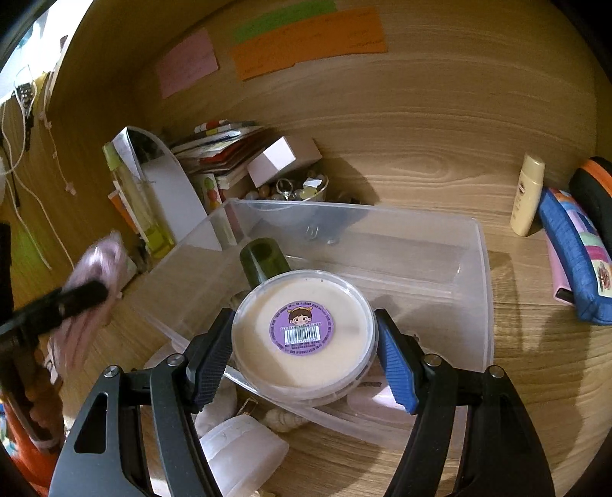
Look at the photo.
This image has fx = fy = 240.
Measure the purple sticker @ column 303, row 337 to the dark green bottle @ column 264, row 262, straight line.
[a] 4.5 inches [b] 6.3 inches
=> [a]
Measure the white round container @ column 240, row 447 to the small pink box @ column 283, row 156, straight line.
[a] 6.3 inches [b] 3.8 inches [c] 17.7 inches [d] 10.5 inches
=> [d]
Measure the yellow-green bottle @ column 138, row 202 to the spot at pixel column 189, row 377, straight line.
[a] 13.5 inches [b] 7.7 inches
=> [a]
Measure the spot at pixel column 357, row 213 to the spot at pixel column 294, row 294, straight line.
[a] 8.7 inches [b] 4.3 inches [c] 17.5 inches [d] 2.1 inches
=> [b]
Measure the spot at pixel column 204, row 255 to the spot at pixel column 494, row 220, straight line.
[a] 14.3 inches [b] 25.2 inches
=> [a]
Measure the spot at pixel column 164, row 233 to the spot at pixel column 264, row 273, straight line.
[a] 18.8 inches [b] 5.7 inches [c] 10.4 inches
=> [c]
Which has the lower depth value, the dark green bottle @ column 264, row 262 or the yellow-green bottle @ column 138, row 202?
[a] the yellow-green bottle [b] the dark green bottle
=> [b]
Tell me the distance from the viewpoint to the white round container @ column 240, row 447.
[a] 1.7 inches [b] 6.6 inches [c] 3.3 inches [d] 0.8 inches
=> [c]
